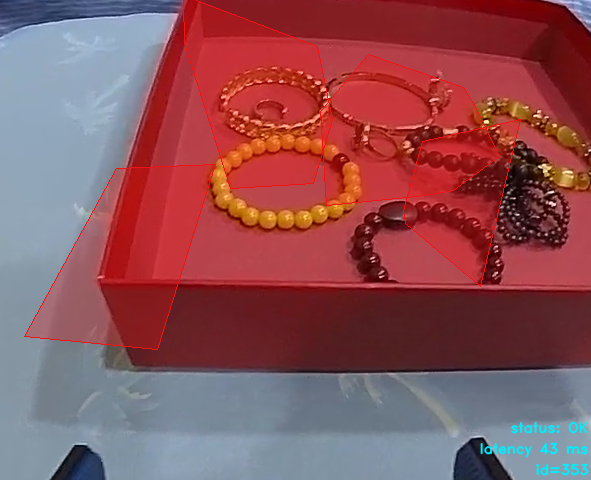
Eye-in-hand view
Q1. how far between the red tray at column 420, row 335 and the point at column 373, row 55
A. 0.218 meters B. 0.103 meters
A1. A.

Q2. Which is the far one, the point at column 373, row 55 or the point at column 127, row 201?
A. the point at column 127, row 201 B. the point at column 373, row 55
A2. B.

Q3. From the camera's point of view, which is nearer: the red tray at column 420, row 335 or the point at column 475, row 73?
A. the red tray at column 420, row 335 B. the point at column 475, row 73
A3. A.

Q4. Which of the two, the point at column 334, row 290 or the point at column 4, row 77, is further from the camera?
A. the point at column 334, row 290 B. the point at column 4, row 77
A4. B.

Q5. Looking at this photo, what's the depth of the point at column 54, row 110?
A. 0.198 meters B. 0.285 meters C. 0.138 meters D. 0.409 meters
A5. B.

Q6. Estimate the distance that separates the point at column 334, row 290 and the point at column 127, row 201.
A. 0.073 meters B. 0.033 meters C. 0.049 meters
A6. A.

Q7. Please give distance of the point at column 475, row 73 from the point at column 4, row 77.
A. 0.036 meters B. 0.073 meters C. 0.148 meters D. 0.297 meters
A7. D.

